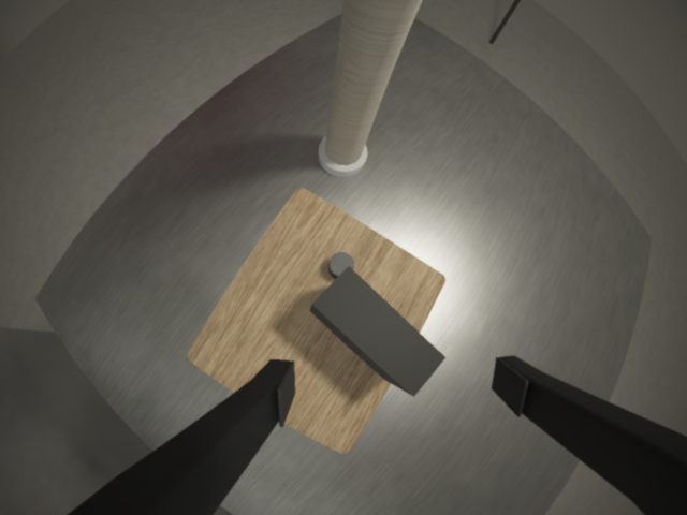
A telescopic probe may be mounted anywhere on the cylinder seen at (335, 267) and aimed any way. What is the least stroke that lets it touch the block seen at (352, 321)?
Roughly 6 mm.

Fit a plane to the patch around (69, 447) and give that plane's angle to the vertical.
Roughly 0 degrees.

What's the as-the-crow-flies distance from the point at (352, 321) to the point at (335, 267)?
Roughly 135 mm.

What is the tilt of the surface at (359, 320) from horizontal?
Roughly 0 degrees.

